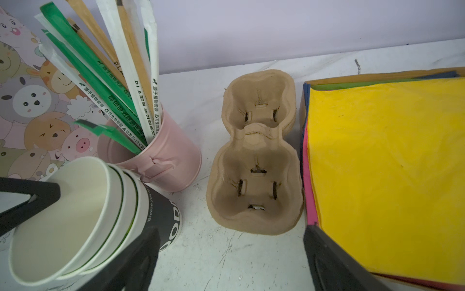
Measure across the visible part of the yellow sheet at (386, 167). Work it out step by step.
Real size ≈ 20.2 cm
Opposite edges: (386, 84), (386, 273)
Size in the image = 273 - 84 = 189 px
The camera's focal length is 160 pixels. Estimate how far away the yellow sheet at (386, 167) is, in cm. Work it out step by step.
Distance from the camera = focal length · real size / size in the image = 160 · 20.2 / 189 = 17.1 cm
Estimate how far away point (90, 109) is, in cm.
33.6
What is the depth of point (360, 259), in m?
0.138
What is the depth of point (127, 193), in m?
0.150
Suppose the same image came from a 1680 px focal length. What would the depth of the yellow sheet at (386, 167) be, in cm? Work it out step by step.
Distance from the camera = focal length · real size / size in the image = 1680 · 20.2 / 189 = 179.6 cm
